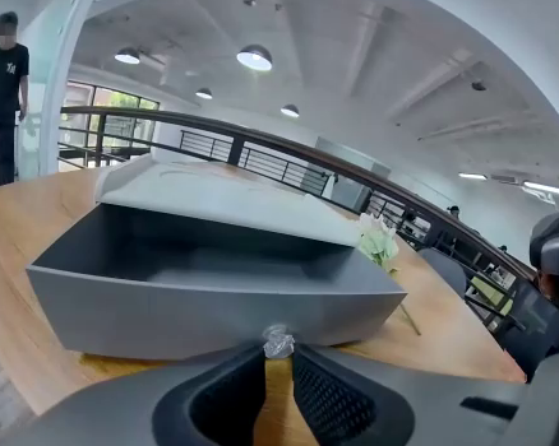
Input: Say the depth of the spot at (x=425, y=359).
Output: 160 millimetres
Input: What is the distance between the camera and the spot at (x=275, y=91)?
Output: 5471 millimetres
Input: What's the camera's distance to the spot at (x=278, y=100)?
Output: 5620 millimetres
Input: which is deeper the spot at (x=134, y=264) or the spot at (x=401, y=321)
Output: The spot at (x=401, y=321)
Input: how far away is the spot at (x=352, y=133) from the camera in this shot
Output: 5813 millimetres
